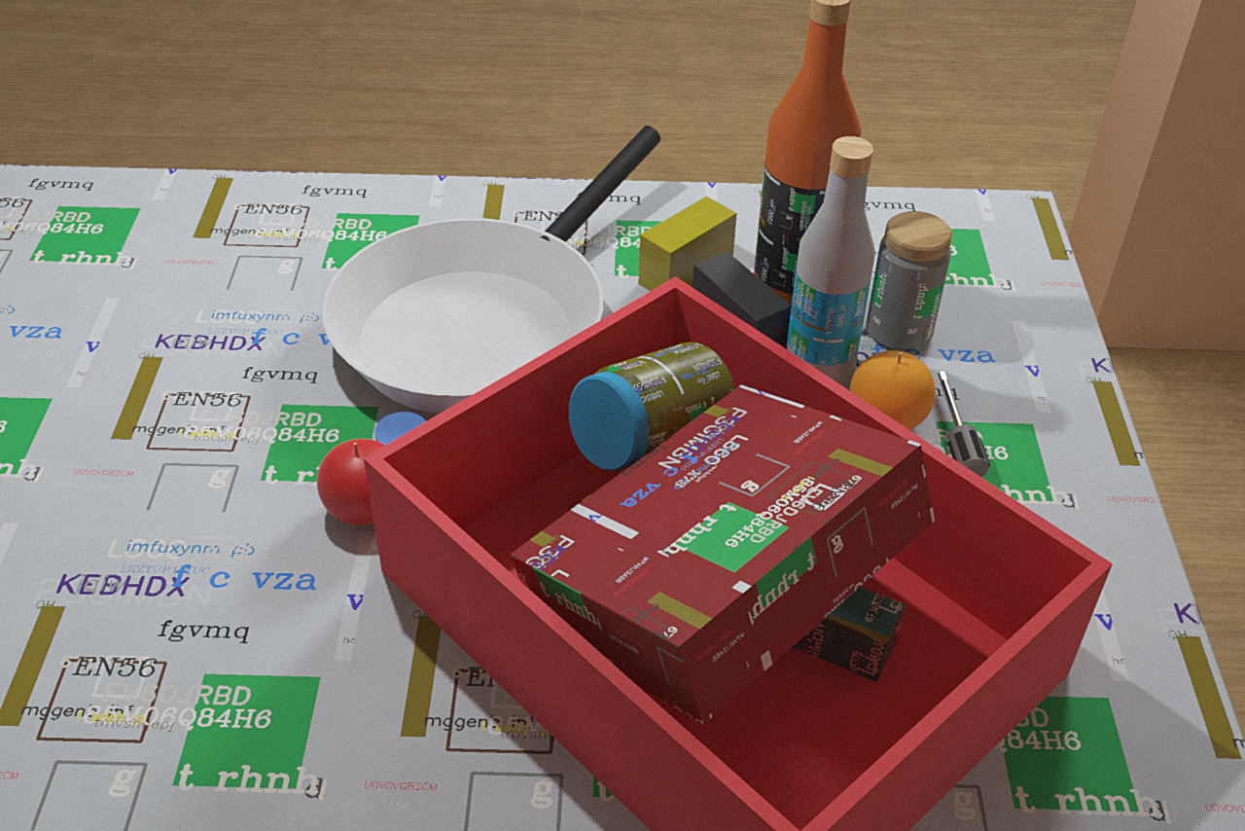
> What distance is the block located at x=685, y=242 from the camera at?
Approximately 124.2 cm.
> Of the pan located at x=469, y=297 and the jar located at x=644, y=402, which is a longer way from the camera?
That's the pan.
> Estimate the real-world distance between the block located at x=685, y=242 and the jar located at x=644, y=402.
About 31.3 cm.
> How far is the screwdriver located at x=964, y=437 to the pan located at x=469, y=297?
About 45.6 cm, straight-line.
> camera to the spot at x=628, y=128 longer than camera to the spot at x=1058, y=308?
yes
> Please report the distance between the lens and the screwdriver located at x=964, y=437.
Close to 111.4 cm.
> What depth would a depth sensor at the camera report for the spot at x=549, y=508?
Maybe 108.0 cm.
